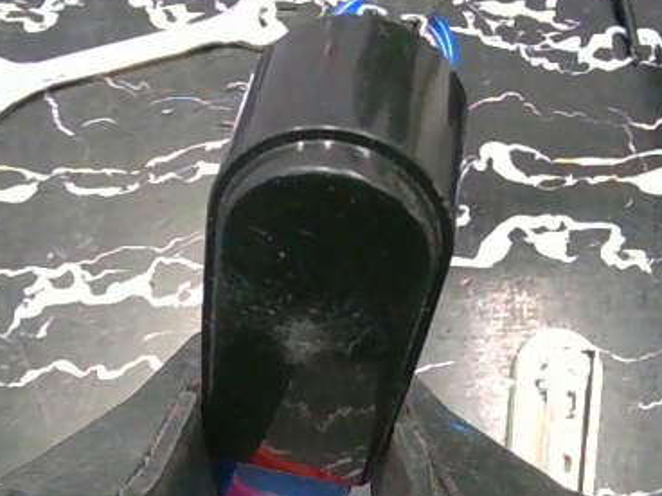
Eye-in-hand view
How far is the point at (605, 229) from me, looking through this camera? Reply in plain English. From where the picture was taken, the point at (605, 229) is about 371 mm away.
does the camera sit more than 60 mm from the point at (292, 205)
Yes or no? yes
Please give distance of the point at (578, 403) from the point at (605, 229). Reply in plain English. From the point at (578, 403) to the point at (605, 229) it is 86 mm.
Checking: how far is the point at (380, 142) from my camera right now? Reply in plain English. The distance between the lens and the point at (380, 142) is 82 mm.
